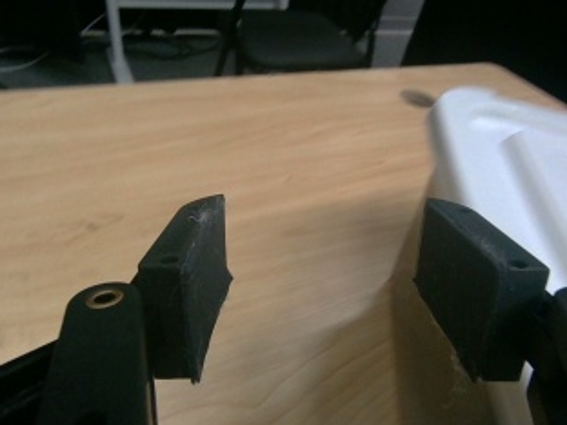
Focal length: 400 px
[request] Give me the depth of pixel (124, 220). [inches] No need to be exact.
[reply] ~11 in.
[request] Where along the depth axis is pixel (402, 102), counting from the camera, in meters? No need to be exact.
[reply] ~0.50 m.
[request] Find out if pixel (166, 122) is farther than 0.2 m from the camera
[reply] Yes.
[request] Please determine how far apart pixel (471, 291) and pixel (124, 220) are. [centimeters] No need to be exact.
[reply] ~26 cm.
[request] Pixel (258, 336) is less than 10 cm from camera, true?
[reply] No.
